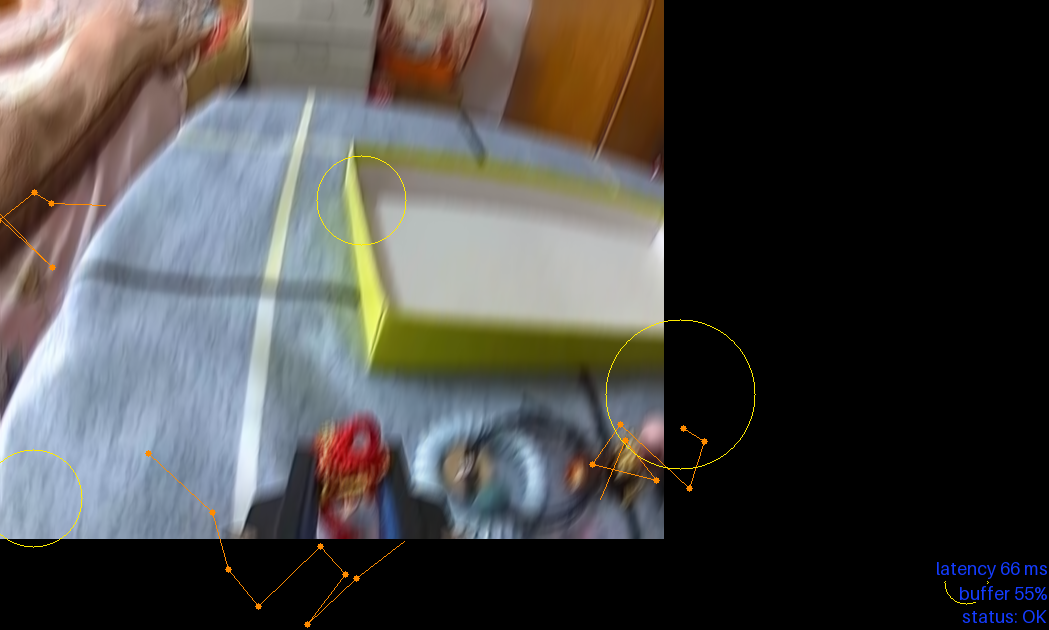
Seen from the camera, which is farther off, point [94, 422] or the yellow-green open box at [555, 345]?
yellow-green open box at [555, 345]
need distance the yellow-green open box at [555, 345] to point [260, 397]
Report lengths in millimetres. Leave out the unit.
126
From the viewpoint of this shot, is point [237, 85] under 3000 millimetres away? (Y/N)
Y
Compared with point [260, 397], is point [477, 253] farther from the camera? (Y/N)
Y
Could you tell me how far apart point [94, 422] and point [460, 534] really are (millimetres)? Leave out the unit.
138
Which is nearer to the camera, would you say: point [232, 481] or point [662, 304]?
point [232, 481]
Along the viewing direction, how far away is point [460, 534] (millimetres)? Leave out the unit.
70
